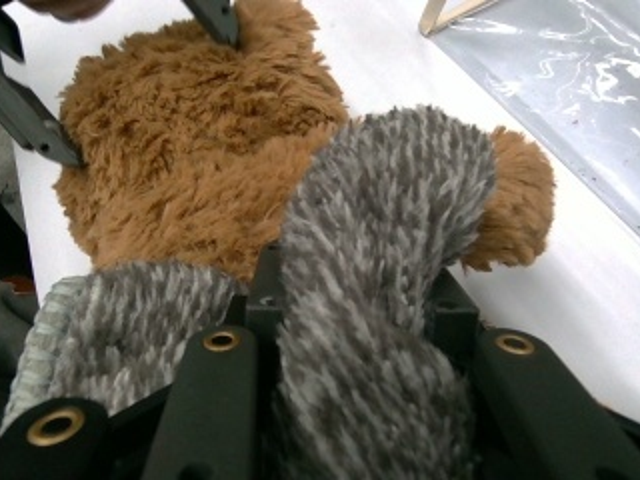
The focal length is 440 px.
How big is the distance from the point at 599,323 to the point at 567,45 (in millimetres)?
189

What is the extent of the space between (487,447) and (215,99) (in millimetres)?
170

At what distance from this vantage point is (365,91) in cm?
29.2

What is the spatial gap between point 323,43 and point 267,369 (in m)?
0.299

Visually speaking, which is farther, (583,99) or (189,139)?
(583,99)

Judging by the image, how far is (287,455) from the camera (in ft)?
0.210

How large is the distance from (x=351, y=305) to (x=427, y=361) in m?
0.015

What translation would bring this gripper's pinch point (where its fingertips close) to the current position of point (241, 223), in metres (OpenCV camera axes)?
(-0.034, -0.013, 0.052)

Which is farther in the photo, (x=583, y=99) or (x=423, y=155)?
(x=583, y=99)

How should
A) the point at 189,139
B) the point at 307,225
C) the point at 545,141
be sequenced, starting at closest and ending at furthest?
the point at 307,225 → the point at 189,139 → the point at 545,141

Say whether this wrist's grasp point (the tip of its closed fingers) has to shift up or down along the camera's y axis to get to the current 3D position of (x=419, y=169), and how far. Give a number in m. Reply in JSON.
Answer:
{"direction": "up", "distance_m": 0.021}

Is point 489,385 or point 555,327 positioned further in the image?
point 555,327

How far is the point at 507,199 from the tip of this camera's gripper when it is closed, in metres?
0.048

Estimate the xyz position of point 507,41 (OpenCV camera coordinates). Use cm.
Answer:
(12.6, -13.4, 29.7)

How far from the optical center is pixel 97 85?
0.194 metres

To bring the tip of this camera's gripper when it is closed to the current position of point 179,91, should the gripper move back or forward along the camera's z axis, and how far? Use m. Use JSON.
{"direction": "forward", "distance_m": 0.079}

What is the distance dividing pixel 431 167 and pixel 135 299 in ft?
0.249

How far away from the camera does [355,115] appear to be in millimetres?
283

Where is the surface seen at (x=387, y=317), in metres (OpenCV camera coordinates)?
(0.012, 0.013, 0.076)

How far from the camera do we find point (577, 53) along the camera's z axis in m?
0.284

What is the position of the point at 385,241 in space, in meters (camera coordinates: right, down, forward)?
(0.012, 0.000, 0.082)

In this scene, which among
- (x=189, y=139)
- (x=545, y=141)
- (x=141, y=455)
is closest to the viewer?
(x=141, y=455)

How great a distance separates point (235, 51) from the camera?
0.200m

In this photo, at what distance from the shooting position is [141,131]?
188mm

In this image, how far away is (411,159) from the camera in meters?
0.092

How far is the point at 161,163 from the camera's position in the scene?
0.605 ft

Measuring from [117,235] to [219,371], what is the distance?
0.132m
